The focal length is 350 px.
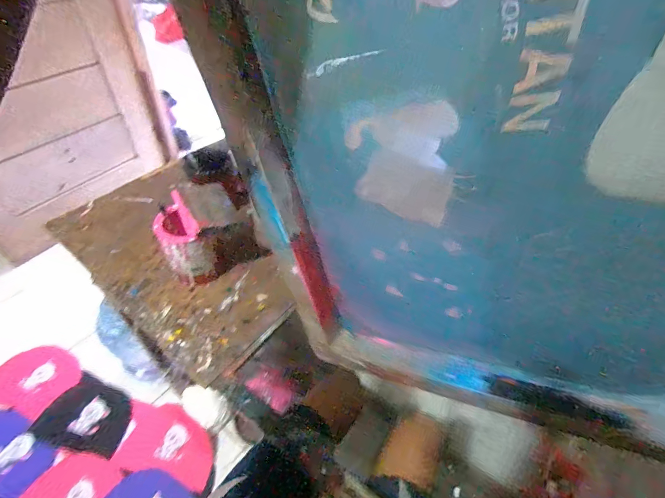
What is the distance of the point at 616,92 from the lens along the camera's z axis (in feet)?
0.649

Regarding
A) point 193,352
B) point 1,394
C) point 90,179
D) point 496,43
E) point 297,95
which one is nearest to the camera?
point 496,43

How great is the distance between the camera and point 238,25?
0.261 m

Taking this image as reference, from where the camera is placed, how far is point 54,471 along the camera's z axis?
3.334ft

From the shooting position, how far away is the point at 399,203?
30.9cm

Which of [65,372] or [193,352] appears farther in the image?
[65,372]

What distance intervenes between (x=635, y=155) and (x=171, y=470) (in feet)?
4.276

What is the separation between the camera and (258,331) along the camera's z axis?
66.7 centimetres

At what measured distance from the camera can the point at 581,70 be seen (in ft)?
0.652

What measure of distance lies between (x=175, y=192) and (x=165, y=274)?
0.596 feet

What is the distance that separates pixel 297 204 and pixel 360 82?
130mm

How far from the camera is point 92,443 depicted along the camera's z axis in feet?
3.524

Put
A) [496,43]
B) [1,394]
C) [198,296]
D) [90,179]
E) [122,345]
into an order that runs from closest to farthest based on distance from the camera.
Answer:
[496,43]
[198,296]
[122,345]
[1,394]
[90,179]

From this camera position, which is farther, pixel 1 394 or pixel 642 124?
pixel 1 394

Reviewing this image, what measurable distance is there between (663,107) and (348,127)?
197 millimetres

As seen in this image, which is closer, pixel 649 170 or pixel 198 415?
pixel 649 170

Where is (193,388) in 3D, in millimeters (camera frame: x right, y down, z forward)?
(-465, 470, 1161)

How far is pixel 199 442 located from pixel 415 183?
1.149 metres

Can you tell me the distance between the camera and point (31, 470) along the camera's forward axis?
3.311ft

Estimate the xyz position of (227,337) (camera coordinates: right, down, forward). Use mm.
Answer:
(-199, 169, 654)

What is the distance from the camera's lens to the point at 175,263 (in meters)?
0.677

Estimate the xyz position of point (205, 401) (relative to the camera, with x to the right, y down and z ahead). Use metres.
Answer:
(-0.415, 0.502, 1.134)

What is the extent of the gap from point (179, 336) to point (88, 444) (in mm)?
770
